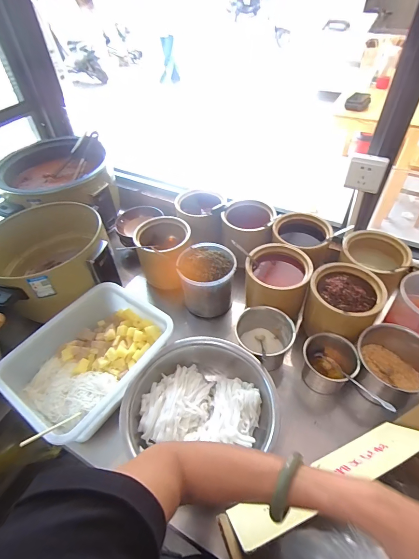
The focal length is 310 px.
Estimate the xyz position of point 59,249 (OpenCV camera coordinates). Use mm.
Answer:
(-496, -98, 1023)

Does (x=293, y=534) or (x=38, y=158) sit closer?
(x=293, y=534)

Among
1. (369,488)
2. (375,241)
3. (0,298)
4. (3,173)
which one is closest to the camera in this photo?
(369,488)

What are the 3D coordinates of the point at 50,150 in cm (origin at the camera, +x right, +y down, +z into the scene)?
(-59.3, -48.1, 116.0)

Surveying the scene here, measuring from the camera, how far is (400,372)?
0.73 metres

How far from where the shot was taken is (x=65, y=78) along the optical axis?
1.34 metres

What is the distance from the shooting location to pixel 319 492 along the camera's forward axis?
0.28 m

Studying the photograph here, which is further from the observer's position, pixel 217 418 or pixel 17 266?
pixel 17 266

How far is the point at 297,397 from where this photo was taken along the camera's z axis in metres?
0.80

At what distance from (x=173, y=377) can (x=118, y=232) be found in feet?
1.92

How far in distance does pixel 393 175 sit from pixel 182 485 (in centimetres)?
271.8

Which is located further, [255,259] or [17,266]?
[17,266]

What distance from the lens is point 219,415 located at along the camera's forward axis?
0.66 metres

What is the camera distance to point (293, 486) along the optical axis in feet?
0.97

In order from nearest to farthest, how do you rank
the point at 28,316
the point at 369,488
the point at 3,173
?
1. the point at 369,488
2. the point at 28,316
3. the point at 3,173

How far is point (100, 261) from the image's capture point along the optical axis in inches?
31.83

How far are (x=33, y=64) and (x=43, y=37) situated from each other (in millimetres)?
130

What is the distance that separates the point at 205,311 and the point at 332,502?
24.22 inches

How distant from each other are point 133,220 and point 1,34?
2.519 feet

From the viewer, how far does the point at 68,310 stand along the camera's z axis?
78.4cm

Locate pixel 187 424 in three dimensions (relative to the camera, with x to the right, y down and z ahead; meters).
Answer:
(-0.046, 0.300, 0.642)

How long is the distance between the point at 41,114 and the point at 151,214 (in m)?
0.72

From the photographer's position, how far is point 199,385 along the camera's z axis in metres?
0.71
